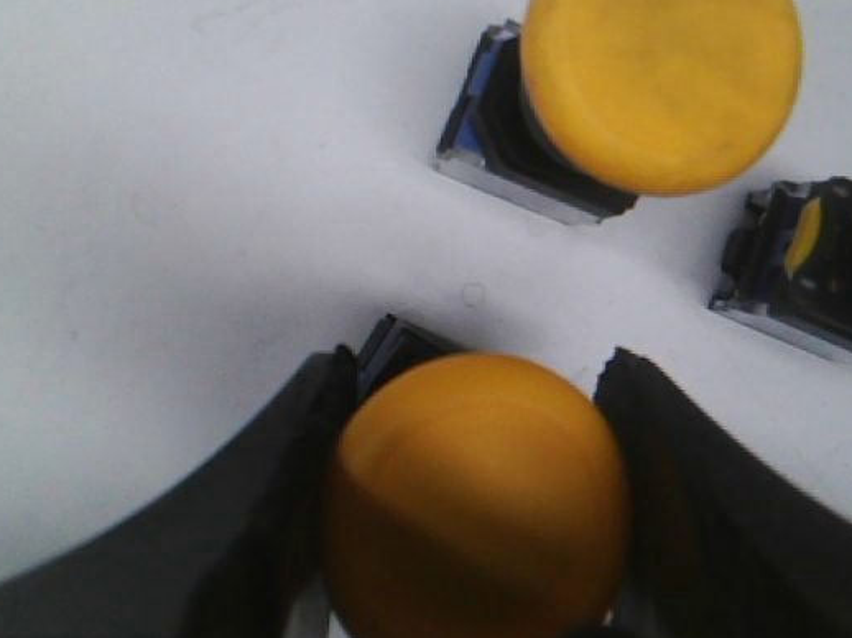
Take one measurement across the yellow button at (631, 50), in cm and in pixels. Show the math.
Actual span ~ 3.7 cm
Edge pixels: (522, 50), (800, 50)
Apparent span = 800 - 522 = 278 px
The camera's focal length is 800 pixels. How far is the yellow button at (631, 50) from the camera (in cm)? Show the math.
Depth = focal length * actual span / apparent span = 800 * 3.7 / 278 = 10.6 cm
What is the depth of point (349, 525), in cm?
9.5
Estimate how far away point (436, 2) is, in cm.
17.7
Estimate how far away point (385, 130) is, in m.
0.173
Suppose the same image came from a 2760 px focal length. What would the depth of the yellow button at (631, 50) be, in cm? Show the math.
Depth = focal length * actual span / apparent span = 2760 * 3.7 / 278 = 36.7 cm
